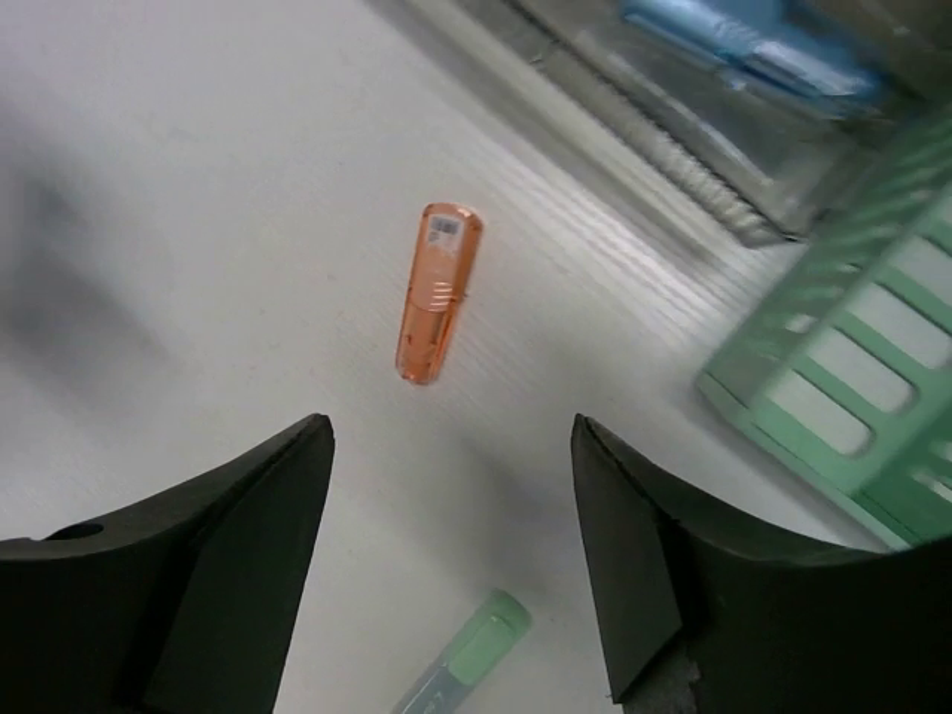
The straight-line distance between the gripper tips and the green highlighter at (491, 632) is 7 in.
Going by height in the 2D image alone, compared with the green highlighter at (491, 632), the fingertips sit higher.
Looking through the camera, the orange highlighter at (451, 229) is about 10 in away.
